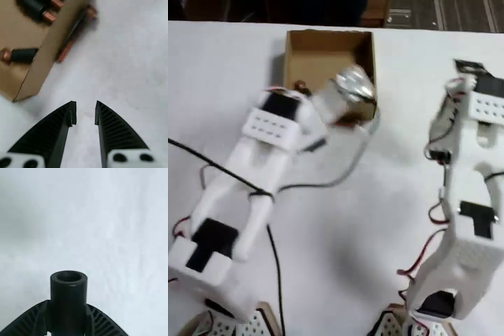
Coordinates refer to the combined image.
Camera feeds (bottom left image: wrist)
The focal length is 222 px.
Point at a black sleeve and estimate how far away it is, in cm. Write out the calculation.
Position in the image: (68, 302)
Edges: (50, 307), (86, 307)
Apparent span = 86 - 50 = 36 px
True span ~ 2.0 cm
Depth = focal length * true span / apparent span = 222 * 2.0 / 36 = 12.3 cm
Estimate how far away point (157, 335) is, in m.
0.206
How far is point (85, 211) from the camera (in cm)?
16.2
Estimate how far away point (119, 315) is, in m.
0.199
